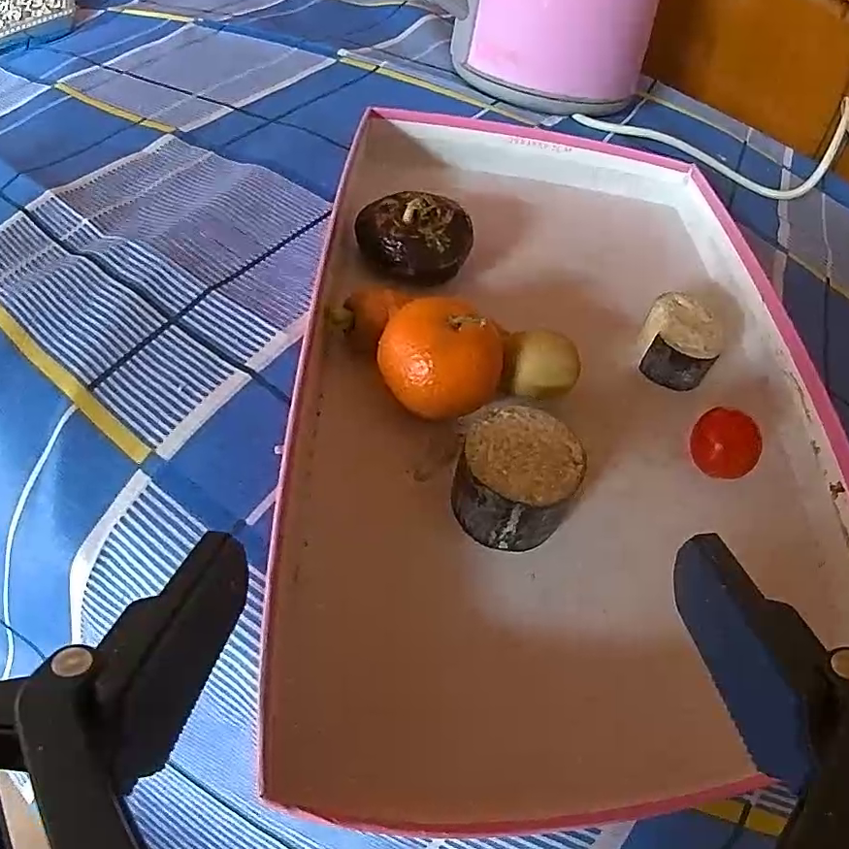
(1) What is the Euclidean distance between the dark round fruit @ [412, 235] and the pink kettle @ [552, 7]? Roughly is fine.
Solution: Straight line: 23 cm.
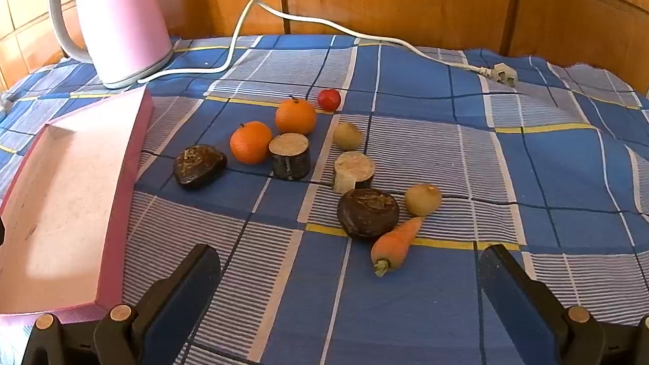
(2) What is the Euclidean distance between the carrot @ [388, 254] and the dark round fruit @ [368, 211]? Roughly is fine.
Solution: Straight line: 3 cm.
